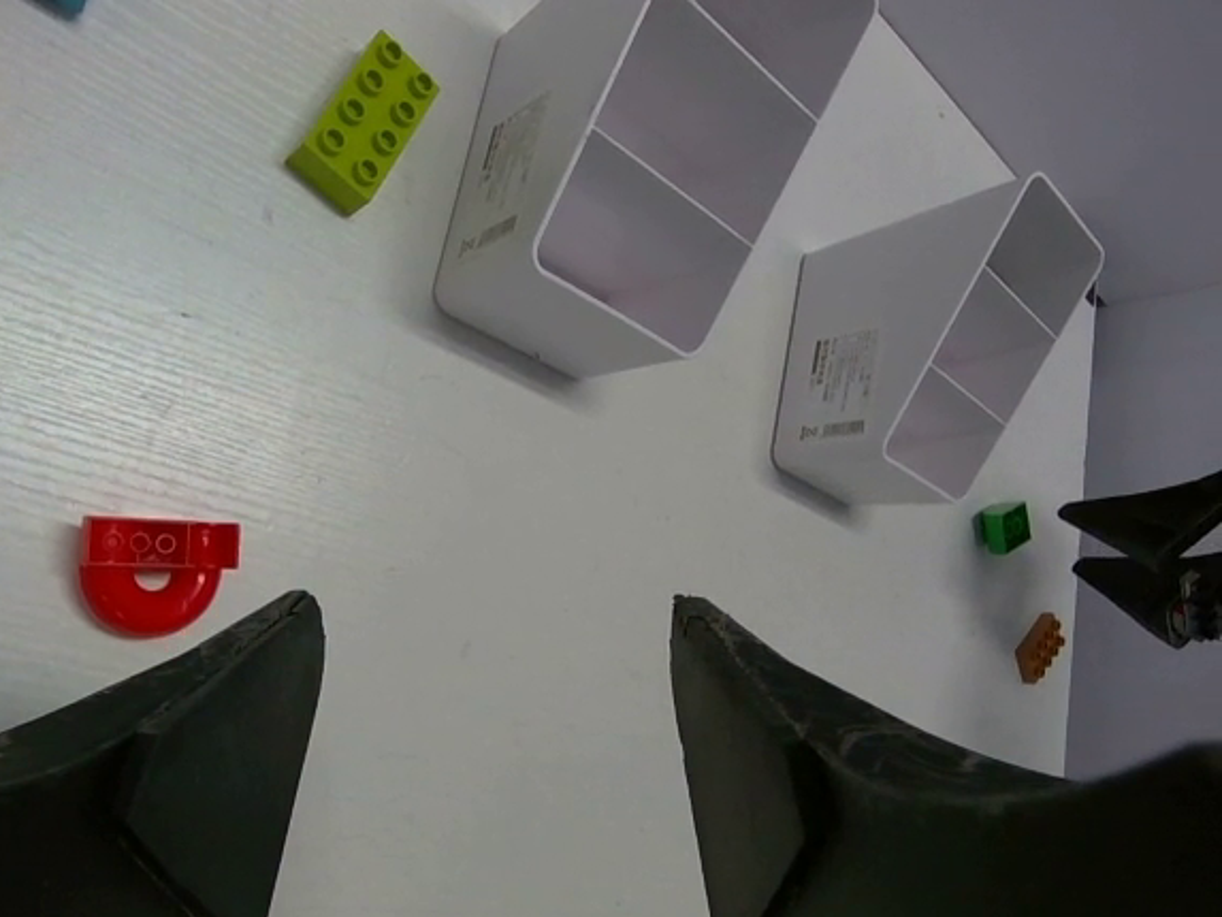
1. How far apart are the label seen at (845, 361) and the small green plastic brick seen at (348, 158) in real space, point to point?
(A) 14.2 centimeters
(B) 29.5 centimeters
B
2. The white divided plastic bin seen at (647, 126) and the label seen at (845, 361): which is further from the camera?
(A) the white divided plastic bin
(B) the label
B
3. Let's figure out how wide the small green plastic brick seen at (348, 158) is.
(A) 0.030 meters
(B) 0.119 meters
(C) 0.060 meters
A
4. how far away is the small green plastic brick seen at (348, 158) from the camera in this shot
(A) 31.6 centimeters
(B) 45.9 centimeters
A
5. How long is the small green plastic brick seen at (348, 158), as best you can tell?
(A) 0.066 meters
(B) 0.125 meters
A
